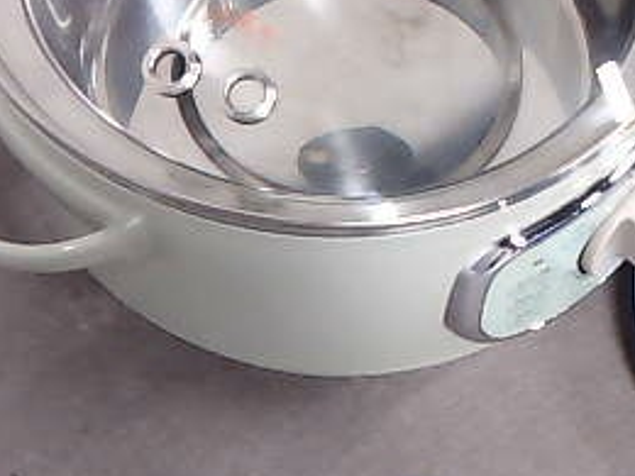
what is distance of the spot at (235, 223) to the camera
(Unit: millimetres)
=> Approximately 318 mm
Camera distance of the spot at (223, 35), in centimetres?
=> Approximately 46 cm
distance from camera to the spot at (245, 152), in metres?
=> Approximately 0.43 m
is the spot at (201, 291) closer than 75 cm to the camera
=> Yes
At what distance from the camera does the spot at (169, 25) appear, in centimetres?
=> Approximately 46 cm
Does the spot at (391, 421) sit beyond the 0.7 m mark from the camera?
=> No
